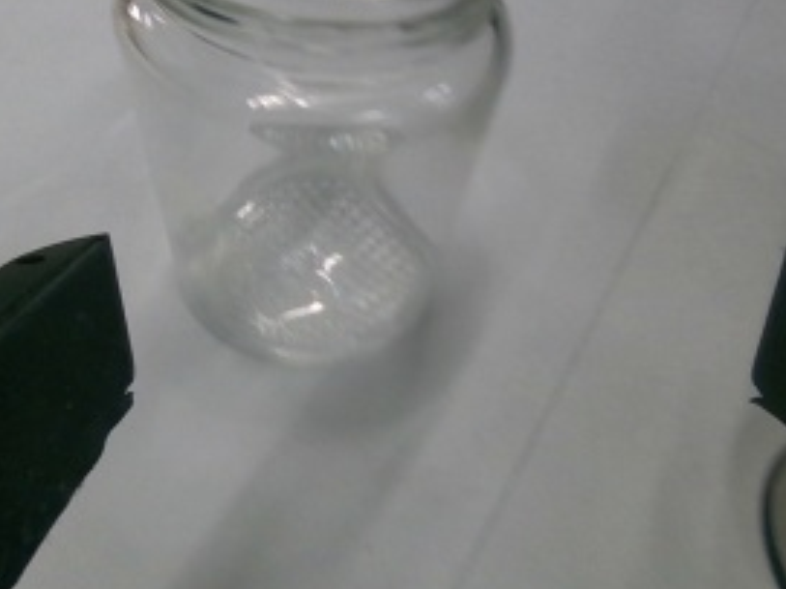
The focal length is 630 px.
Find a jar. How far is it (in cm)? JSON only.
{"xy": [314, 158], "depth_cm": 21.2}
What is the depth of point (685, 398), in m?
0.182
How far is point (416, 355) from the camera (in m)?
0.176
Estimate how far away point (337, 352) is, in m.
0.173
